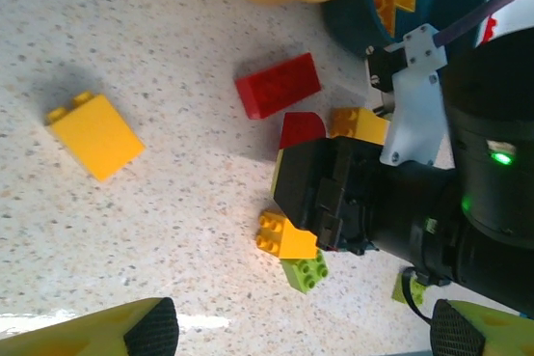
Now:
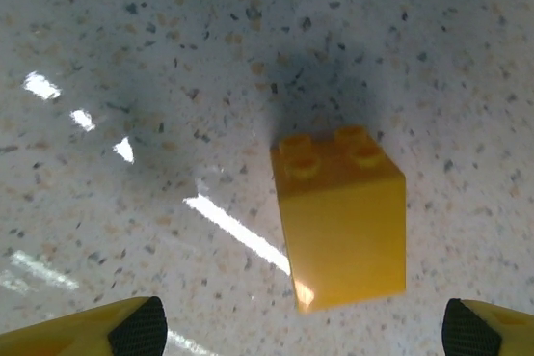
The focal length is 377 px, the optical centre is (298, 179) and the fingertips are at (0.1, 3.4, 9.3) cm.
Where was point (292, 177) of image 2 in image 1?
[51, 118]
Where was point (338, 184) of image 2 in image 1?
[72, 109]
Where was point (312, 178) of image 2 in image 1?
[60, 114]
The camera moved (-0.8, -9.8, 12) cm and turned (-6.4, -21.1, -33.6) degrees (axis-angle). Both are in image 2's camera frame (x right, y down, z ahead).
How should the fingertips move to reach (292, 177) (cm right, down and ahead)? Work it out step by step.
Same point in image 1: (51, 118)
Lens distortion: small
With the camera's turn undone = (51, 118) rotated by (6.4, 21.1, 33.6) degrees = (281, 7)
Parallax in y = 7 - 177 = -170 px
Pixels from centre = 7 - 179 = -172 px
Depth = (focal length * move down - pixels from centre * move ahead) / parallax = (377 * (-9.8) - (-172) * 12) / (-170) = (-3694.6 - (-2064)) / (-170) = -1630.6 / (-170) = 9.6 cm
Right of the camera = (x - centre x) * depth / focal length = (292 - 298) * 9.6 / 377 = -0.2 cm
Down from the camera = (y - centre y) * depth / focal length = (177 - 179) * 9.6 / 377 = -0.1 cm
From the fingertips = (right, down, depth) - fingertips = (-0.2, -0.1, 9.6) - (0.1, 3.4, 9.3) = (-0.3, -3.5, 0.3) cm
Between the fingers? no
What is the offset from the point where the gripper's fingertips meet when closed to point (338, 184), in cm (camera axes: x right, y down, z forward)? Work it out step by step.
Same point in image 1: (72, 109)
Lens distortion: small
With the camera's turn undone = (72, 109) rotated by (6.4, 21.1, 33.6) degrees = (300, 8)
Parallax in y = 8 - 184 = -176 px
Pixels from centre = 8 - 179 = -171 px
Depth = (focal length * move down - pixels from centre * move ahead) / parallax = (377 * (-9.8) - (-171) * 12) / (-176) = (-3694.6 - (-2052)) / (-176) = -1642.6 / (-176) = 9.3 cm
Right of the camera = (x - centre x) * depth / focal length = (338 - 298) * 9.3 / 377 = 1.0 cm
Down from the camera = (y - centre y) * depth / focal length = (184 - 179) * 9.3 / 377 = 0.1 cm
From the fingertips = (right, down, depth) - fingertips = (1.0, 0.1, 9.3) - (0.1, 3.4, 9.3) = (0.9, -3.3, 0.0) cm
Between the fingers? no
